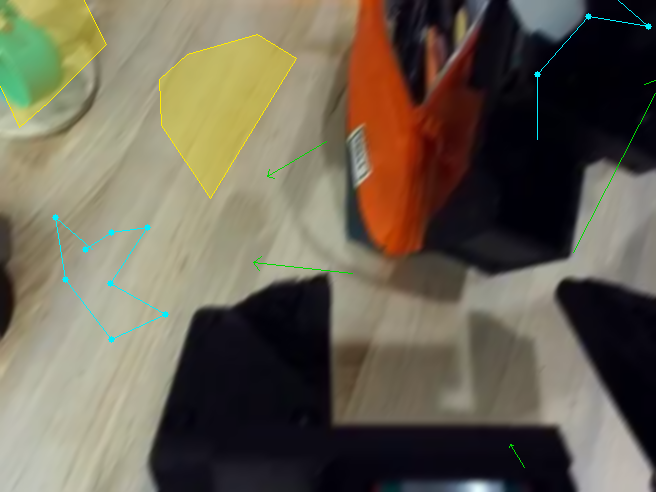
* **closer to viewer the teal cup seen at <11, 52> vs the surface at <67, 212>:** the teal cup seen at <11, 52>
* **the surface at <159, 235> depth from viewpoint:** 0.369 m
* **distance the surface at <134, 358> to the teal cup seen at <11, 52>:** 0.212 m
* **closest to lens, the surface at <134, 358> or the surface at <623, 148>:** the surface at <623, 148>
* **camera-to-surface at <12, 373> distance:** 0.343 m
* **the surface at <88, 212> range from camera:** 0.376 m
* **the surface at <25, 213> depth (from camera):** 0.377 m
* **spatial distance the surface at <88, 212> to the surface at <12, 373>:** 0.123 m
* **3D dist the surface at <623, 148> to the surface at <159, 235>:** 0.301 m
